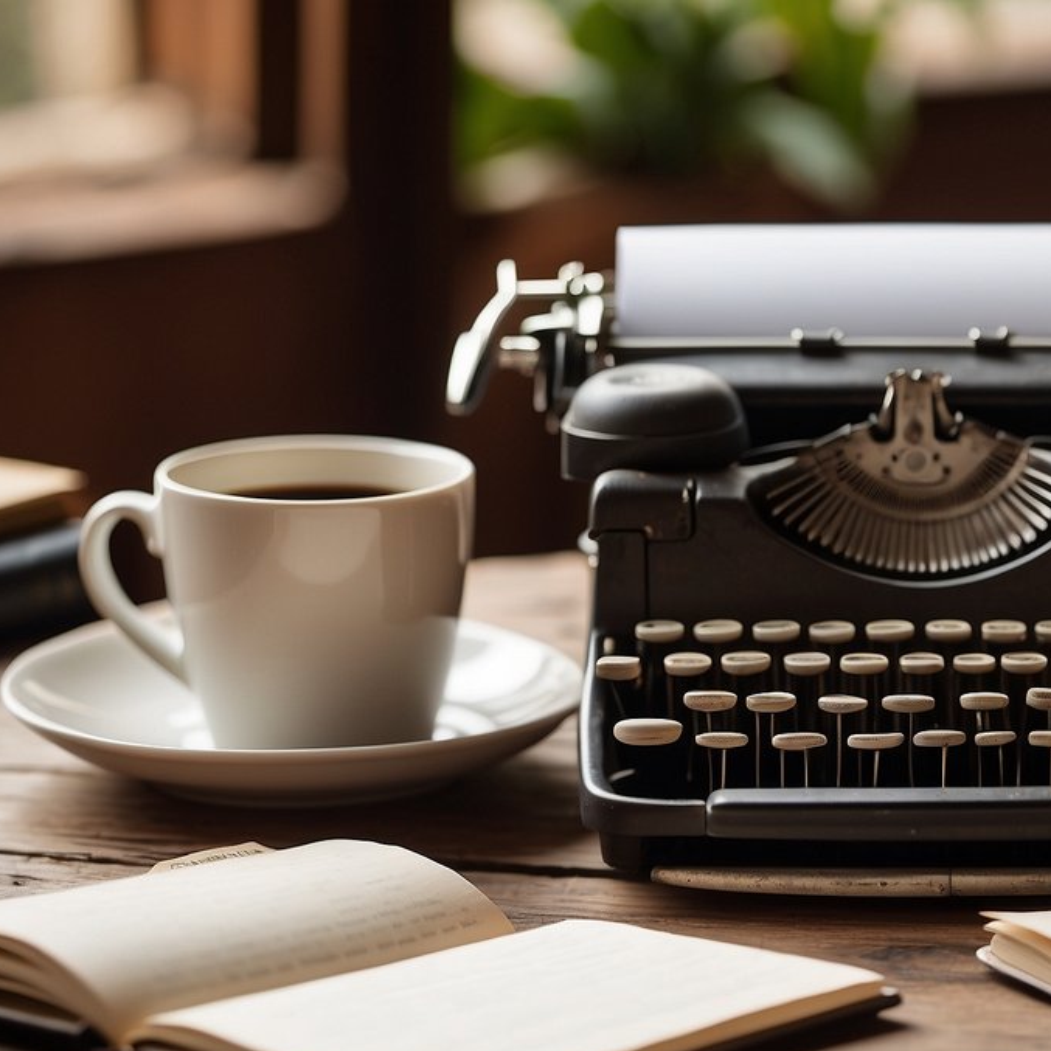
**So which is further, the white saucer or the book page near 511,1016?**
The white saucer

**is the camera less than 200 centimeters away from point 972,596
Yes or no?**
Yes

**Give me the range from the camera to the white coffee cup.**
104.4 centimeters

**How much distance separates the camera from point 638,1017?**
87.5 centimeters

